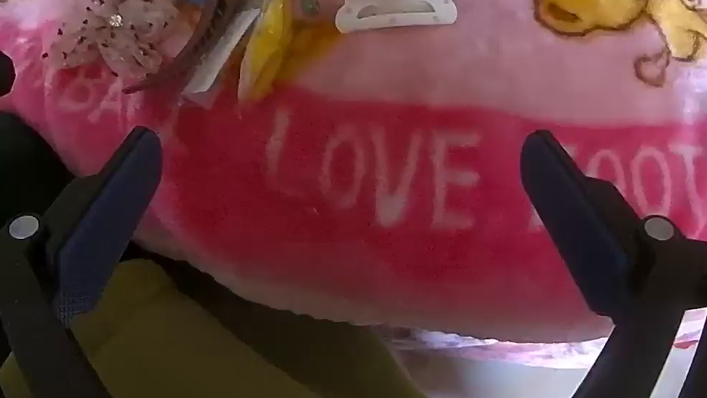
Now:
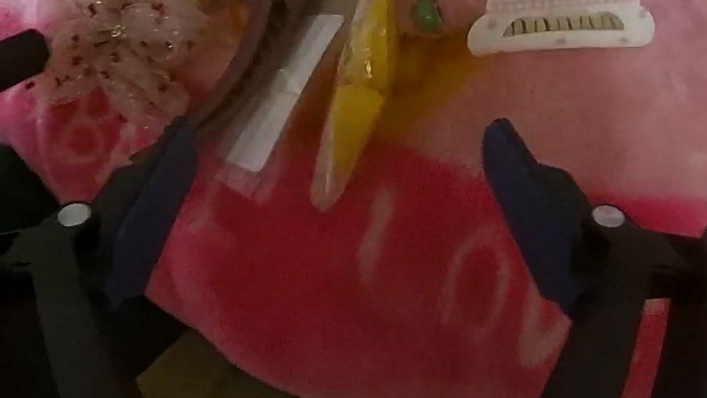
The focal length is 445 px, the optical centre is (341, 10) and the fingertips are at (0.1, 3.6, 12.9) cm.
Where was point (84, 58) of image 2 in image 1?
[88, 37]
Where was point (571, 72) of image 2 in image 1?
[401, 39]
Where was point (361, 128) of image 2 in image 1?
[266, 75]
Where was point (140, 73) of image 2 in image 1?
[129, 45]
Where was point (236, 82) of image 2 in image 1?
[192, 48]
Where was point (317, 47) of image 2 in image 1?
[242, 28]
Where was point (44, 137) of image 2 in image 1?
[51, 93]
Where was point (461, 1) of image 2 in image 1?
out of view
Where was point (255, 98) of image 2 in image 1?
[205, 54]
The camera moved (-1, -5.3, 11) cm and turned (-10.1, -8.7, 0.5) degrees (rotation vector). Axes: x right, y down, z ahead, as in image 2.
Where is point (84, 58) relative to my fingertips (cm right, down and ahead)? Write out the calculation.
Same point in image 1: (88, 37)
Lens distortion: noticeable, but triangulation still works here
Corrected for the turn = (88, 37) rotated by (10.1, 8.7, -0.5) degrees = (170, -39)
Parallax in y = -39 - 58 = -97 px
Pixels from centre = -39 - 10 = -49 px
Depth = (focal length * move down - pixels from centre * move ahead) / parallax = (445 * (-5.3) - (-49) * 11) / (-97) = (-2358.5 - (-539)) / (-97) = -1819.5 / (-97) = 18.8 cm
Right of the camera: about -12.4 cm
Down from the camera: about 2.3 cm
Offset = (right, down, depth) - fingertips = (-12.4, 2.3, 18.8) - (0.1, 3.6, 12.9) = (-12.5, -1.3, 5.9) cm
Between the fingers? no
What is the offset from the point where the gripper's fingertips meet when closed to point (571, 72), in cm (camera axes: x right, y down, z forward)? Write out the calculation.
Same point in image 1: (401, 39)
Lens distortion: noticeable, but triangulation still works here
Corrected for the turn = (401, 39) rotated by (10.1, 8.7, -0.5) degrees = (472, -41)
Parallax in y = -41 - 72 = -113 px
Pixels from centre = -41 - 10 = -51 px
Depth = (focal length * move down - pixels from centre * move ahead) / parallax = (445 * (-5.3) - (-51) * 11) / (-113) = (-2358.5 - (-561)) / (-113) = -1797.5 / (-113) = 15.9 cm
Right of the camera: about 9.1 cm
Down from the camera: about 2.5 cm
Offset = (right, down, depth) - fingertips = (9.1, 2.5, 15.9) - (0.1, 3.6, 12.9) = (9.0, -1.1, 3.0) cm
Between the fingers? no
